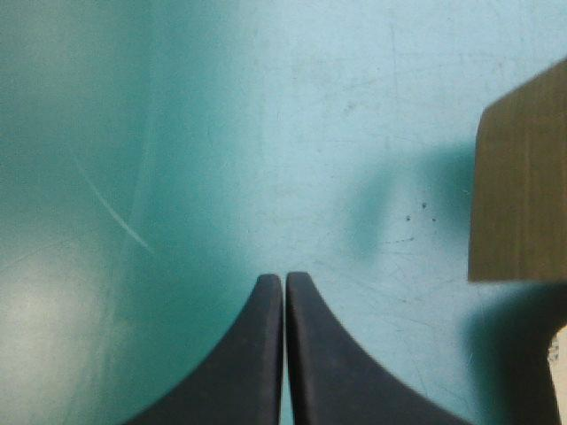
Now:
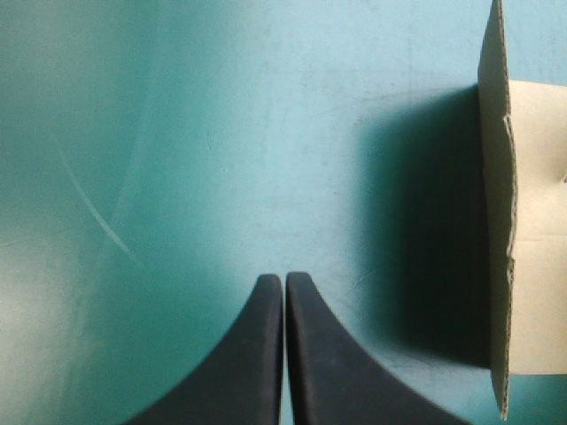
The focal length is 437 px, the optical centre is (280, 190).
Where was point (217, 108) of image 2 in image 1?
[215, 107]
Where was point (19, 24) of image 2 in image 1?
[28, 48]
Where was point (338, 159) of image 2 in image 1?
[332, 145]
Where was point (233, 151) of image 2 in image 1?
[233, 146]
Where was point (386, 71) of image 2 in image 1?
[371, 56]
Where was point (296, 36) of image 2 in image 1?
[282, 32]
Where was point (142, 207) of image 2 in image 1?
[155, 205]
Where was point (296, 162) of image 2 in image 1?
[292, 151]
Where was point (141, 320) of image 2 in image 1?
[164, 306]
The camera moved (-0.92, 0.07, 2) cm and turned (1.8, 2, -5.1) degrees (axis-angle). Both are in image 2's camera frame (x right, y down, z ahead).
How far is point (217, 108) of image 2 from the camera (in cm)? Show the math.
Match in image 1: (215, 107)
Lens distortion: small
Corrected for the turn = (215, 107) rotated by (-1.8, -2, 5.1) degrees = (207, 115)
Disparity in x = 207 - 217 = -10 px
Pixels from centre = 207 - 280 = -73 px
Depth = (focal length * move right - pixels from centre * move ahead) / disparity = (437 * (-0.92) - (-73) * 2) / (-10) = (-402.04 - (-146)) / (-10) = -256.04 / (-10) = 25.6 cm
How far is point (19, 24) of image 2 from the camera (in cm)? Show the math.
Match in image 1: (28, 48)
Lens distortion: small
Corrected for the turn = (28, 48) rotated by (-1.8, -2, 5.1) degrees = (23, 38)
Disparity in y = 38 - 24 = 14 px
Pixels from centre = 38 - 190 = -152 px
Depth = (focal length * move down - pixels from centre * move ahead) / disparity = (437 * 0.07 - (-152) * 2) / 14 = (30.59 - (-304)) / 14 = 334.59 / 14 = 23.9 cm
